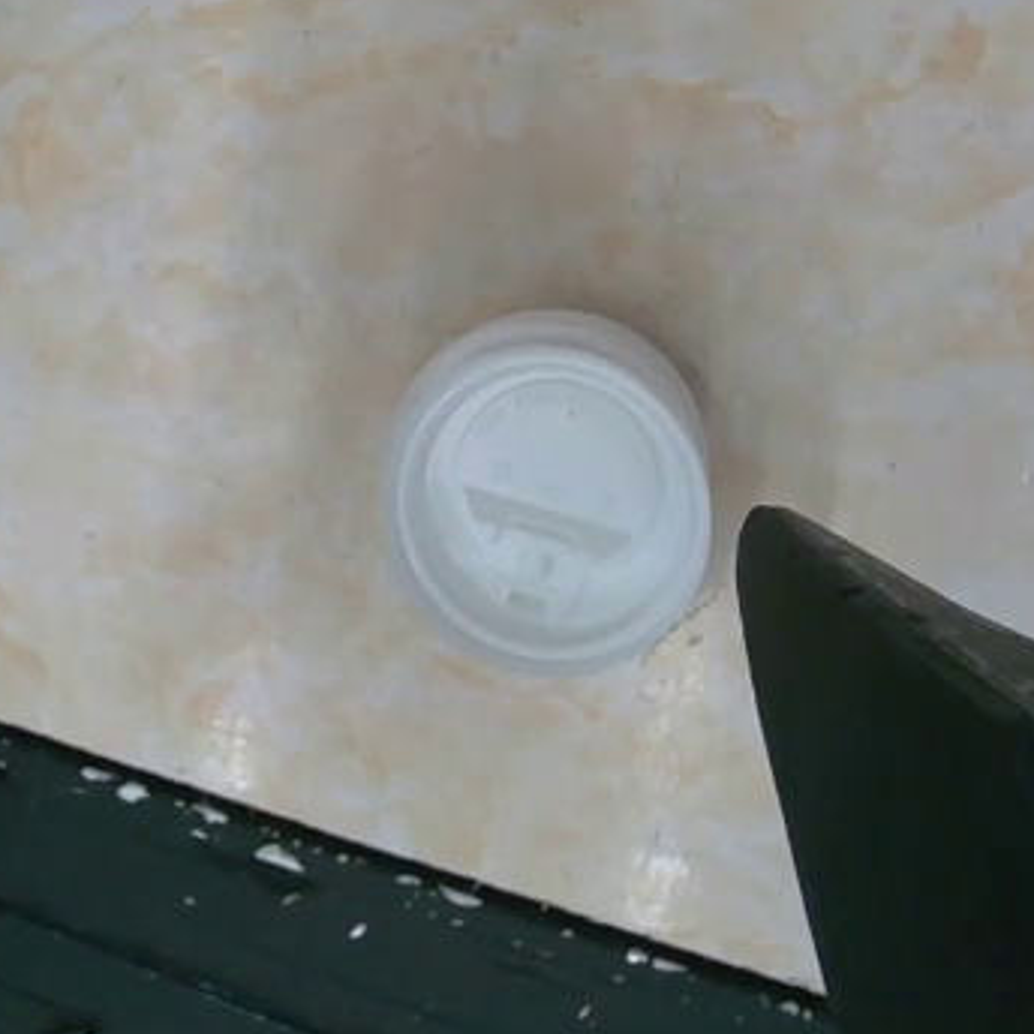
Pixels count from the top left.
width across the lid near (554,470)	90 millimeters
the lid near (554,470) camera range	366 millimeters
